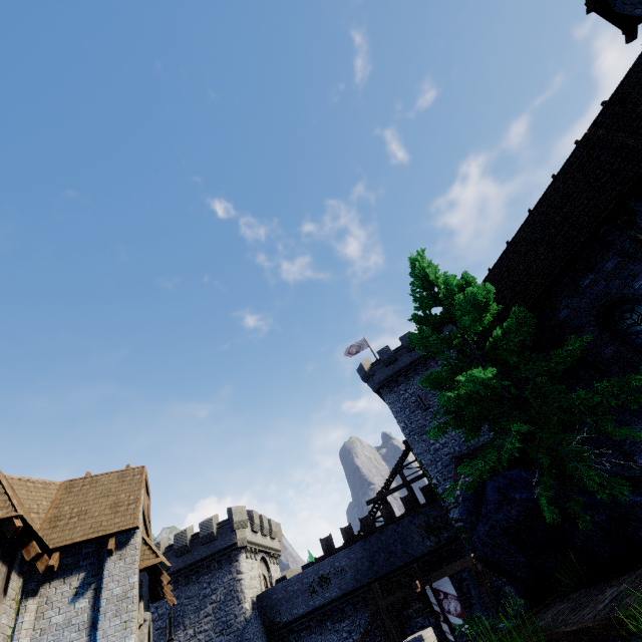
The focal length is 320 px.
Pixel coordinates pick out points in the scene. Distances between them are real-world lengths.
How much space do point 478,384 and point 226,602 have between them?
30.4 m

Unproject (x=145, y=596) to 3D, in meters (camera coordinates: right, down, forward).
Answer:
(-7.28, 11.45, 13.34)

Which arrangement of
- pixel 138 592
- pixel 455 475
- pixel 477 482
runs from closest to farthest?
pixel 477 482, pixel 138 592, pixel 455 475

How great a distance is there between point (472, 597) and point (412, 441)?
10624 mm

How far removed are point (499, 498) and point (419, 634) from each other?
342 inches

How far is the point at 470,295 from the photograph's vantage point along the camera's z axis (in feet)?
28.3

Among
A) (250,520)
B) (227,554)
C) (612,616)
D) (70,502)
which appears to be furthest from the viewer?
(250,520)

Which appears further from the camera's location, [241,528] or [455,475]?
[241,528]

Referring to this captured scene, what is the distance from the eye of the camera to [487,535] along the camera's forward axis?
7.62 metres

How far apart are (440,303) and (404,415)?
20.5m

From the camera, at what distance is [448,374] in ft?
29.7

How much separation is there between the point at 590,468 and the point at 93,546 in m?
14.7

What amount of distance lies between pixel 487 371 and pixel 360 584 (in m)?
25.6

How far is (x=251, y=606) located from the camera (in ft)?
84.9

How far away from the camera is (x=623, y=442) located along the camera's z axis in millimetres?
8273

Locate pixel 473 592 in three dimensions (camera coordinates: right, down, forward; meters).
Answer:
(9.67, 17.16, 20.30)

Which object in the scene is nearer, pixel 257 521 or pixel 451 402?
pixel 451 402

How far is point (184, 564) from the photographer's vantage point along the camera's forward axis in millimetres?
28109

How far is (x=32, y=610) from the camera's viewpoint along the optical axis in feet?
31.1

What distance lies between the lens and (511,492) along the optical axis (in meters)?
7.30

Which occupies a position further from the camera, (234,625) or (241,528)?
(241,528)

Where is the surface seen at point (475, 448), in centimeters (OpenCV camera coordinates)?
(1189, 981, 2462)

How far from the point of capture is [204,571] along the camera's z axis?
27844mm
